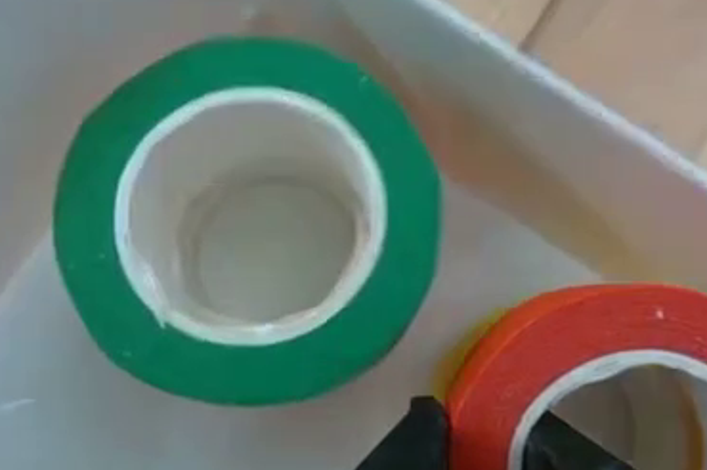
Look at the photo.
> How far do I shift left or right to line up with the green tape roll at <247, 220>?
5.1 centimetres to the left
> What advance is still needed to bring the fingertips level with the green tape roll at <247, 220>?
approximately 4.7 centimetres
